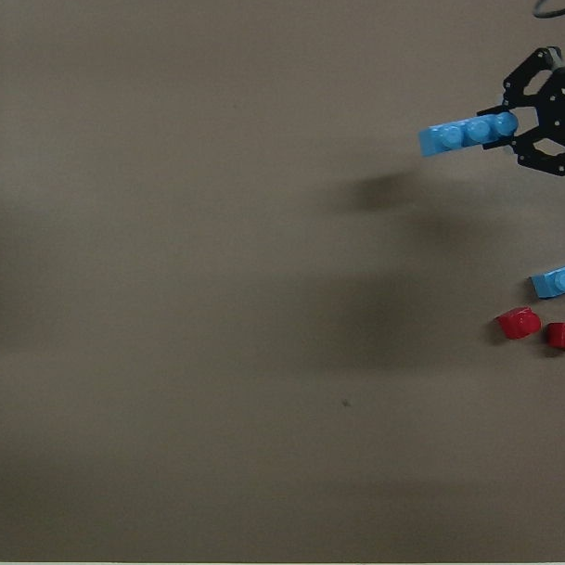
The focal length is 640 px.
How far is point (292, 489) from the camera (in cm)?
81.8
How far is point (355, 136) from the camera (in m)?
0.877
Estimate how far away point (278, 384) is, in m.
0.840
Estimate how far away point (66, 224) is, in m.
0.859
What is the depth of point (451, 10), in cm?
89.2
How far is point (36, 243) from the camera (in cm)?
85.7
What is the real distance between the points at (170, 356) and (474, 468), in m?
0.420
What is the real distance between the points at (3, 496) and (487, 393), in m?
0.645
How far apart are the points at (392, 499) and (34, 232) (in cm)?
58.8
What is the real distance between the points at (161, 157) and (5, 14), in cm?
30.1
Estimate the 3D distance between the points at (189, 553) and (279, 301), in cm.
34.1
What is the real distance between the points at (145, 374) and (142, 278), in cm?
12.6
